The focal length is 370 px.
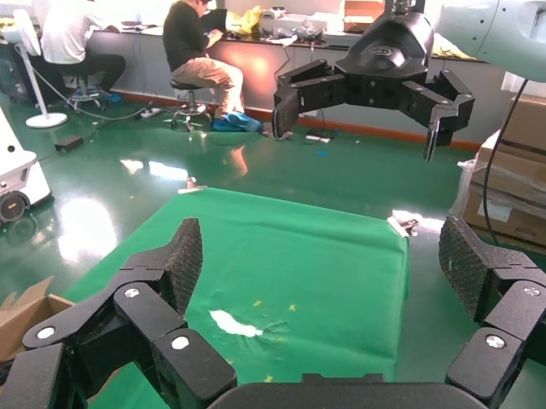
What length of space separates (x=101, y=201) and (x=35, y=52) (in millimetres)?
1925

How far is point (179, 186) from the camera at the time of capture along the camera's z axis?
256.1 cm

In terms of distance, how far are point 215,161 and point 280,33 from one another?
4.182ft

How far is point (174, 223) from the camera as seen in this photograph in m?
0.878

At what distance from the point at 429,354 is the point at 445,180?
1.497 metres

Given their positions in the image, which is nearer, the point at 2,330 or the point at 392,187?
the point at 2,330

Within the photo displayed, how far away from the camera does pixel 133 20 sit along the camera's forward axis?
380.5 centimetres

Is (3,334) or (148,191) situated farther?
(148,191)

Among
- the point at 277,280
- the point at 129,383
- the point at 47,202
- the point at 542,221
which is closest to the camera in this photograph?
the point at 129,383

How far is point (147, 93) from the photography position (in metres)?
3.988

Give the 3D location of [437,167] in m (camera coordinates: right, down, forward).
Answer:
(1.249, -0.282, 2.736)

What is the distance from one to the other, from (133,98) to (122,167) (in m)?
1.603

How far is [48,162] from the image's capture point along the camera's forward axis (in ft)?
9.372

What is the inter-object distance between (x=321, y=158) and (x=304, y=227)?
6.896 feet

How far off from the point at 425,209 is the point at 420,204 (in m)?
0.058

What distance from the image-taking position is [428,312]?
1614 millimetres

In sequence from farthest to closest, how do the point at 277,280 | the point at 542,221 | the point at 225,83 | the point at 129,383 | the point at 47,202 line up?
the point at 225,83 > the point at 47,202 > the point at 542,221 > the point at 277,280 > the point at 129,383

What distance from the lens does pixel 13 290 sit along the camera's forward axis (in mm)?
1735

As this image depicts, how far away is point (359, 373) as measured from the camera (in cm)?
54.0

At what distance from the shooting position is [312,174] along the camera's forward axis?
2681 millimetres

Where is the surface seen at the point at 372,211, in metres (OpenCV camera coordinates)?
(0.619, 0.045, 2.265)

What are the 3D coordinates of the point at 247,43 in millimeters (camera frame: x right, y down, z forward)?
(-213, -1400, 3261)

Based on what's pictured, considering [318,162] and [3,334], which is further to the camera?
[318,162]
